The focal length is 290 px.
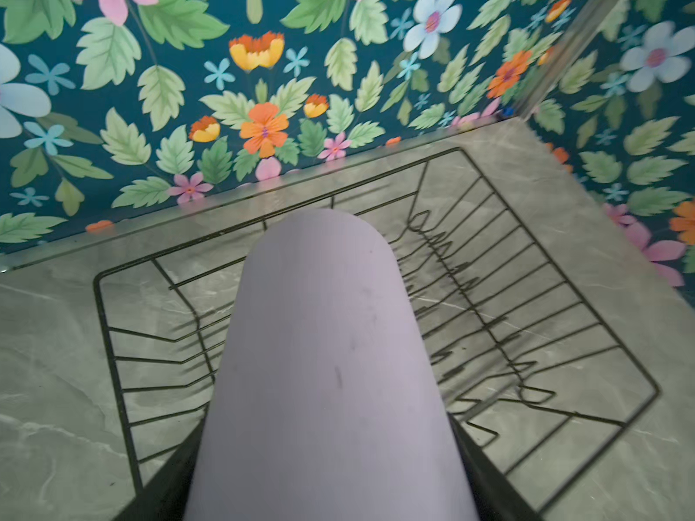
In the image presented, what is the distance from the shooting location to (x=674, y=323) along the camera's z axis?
0.494 metres

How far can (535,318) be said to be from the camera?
17.72 inches

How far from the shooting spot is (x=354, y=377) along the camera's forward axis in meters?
0.066

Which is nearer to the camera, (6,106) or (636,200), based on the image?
(6,106)

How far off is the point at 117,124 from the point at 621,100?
79.9 cm

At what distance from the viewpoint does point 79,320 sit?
0.330m

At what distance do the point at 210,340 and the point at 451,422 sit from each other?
1.099 feet

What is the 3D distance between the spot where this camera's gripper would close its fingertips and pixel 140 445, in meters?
0.320

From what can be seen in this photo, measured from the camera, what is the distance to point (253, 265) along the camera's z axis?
10.3cm

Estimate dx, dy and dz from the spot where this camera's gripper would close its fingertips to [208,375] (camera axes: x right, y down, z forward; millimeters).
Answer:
(-158, 75, 239)

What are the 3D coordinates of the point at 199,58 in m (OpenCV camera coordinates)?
(-0.159, -0.201, 0.303)

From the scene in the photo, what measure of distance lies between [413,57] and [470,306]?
35.6 centimetres

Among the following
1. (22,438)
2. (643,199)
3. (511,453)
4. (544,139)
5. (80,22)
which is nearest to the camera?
(80,22)

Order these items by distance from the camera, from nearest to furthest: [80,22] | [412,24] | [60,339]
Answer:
1. [80,22]
2. [60,339]
3. [412,24]

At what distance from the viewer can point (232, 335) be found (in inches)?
3.25

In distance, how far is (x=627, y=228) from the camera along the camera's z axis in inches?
24.05

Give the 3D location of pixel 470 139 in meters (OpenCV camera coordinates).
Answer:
(0.243, -0.227, 0.600)

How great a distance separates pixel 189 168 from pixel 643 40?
0.748 meters

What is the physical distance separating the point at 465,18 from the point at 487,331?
0.422 meters

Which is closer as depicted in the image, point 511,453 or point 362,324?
point 362,324

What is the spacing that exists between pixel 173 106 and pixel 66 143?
0.385 ft

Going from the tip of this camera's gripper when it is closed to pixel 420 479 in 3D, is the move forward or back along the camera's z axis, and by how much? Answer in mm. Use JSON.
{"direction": "back", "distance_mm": 36}

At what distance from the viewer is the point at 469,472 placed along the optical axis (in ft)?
0.232

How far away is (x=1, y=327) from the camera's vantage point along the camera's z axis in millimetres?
311

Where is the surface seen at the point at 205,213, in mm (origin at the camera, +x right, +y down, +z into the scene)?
(-212, -65, 419)

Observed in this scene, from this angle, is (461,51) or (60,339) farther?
(461,51)

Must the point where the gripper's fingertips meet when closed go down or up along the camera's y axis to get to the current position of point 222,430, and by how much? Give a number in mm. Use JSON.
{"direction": "up", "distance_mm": 16}
